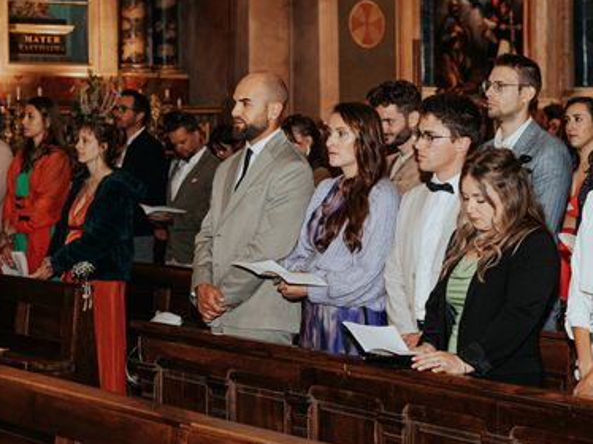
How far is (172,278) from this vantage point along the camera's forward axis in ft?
28.1

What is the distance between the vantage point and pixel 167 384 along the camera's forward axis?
5.79 metres

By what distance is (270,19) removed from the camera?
590 inches

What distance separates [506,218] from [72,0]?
432 inches

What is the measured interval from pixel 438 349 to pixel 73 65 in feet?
34.7

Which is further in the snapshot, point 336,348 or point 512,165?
point 336,348

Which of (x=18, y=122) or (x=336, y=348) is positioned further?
(x=18, y=122)

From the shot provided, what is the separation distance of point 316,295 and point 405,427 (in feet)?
4.49

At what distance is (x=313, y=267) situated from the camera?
240 inches

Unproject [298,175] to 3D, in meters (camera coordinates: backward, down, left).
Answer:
(-6.39, -0.20, -0.01)

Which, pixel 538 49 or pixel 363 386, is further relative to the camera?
pixel 538 49

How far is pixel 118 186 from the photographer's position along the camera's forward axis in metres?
7.87

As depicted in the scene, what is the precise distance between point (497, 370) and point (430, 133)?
1124mm

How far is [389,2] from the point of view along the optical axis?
50.9 feet

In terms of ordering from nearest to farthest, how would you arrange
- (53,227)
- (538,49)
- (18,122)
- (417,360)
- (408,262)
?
(417,360)
(408,262)
(53,227)
(18,122)
(538,49)

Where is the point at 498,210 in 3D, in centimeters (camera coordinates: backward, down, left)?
(-497, -4, -67)

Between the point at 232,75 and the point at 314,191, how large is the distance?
29.1 ft

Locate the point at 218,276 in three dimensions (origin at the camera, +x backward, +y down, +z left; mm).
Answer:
(-6484, 237, 340)

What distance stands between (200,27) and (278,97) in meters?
9.21

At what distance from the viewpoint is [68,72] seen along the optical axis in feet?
49.3

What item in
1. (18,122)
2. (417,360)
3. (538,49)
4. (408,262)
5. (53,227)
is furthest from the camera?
(538,49)

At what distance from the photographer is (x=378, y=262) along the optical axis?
235 inches

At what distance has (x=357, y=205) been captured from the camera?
601 centimetres
